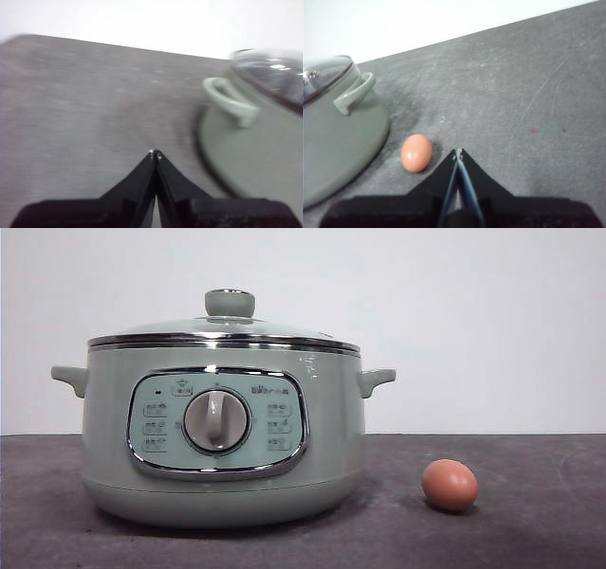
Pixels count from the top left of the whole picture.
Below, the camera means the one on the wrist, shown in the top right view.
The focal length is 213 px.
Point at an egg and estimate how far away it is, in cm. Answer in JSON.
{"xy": [415, 152], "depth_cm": 28.5}
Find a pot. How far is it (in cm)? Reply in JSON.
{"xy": [336, 142], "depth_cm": 27.9}
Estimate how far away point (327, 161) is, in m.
0.28
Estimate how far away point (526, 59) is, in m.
0.46
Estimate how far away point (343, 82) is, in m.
0.29
